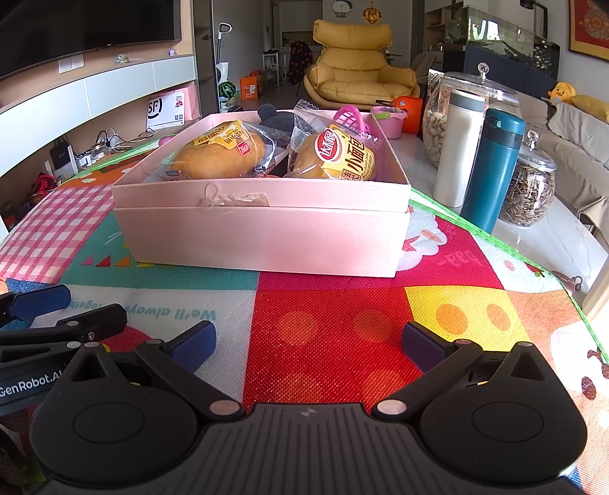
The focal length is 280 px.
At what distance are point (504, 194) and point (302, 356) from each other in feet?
1.29

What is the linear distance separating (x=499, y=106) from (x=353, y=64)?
5.797 feet

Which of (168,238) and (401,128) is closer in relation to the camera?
(168,238)

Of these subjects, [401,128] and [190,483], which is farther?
[401,128]

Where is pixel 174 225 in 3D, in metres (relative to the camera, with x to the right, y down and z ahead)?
(-0.088, -0.020, 0.170)

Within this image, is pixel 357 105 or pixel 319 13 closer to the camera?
pixel 357 105

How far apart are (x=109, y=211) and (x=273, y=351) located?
0.876 ft

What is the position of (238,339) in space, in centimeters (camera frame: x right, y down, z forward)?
(-3.9, 4.6, 15.0)

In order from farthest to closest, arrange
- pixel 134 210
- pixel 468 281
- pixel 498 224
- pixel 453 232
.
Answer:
1. pixel 498 224
2. pixel 453 232
3. pixel 468 281
4. pixel 134 210

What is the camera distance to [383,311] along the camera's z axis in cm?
16.6

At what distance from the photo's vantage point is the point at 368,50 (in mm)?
1817

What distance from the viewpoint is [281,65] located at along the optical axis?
4348 millimetres

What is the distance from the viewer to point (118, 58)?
96.7 centimetres

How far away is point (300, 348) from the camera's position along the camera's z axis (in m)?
0.15

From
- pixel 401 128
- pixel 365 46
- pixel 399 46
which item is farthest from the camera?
pixel 399 46

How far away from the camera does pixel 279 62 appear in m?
4.34

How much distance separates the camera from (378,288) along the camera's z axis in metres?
0.18

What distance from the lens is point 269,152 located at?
0.708 feet

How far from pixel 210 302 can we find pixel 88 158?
1.53 metres

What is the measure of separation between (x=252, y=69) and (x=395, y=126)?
13.797ft

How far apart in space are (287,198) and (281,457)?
0.433 feet

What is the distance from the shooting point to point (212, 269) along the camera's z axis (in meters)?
0.19

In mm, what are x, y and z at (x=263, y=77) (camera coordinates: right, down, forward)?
(-727, -2882, 3885)
